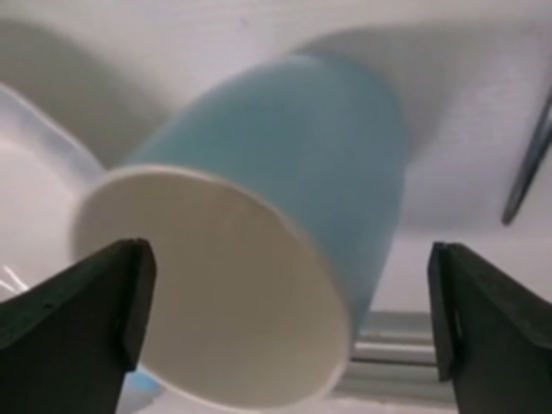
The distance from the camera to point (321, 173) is 0.166 m.
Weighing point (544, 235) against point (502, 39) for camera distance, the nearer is point (502, 39).
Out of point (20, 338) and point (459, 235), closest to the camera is point (20, 338).
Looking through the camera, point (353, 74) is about 0.221 m away.
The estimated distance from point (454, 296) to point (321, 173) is 0.049 m.
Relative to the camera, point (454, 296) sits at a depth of 0.134 m.
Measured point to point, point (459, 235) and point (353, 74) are 0.078 m apart.
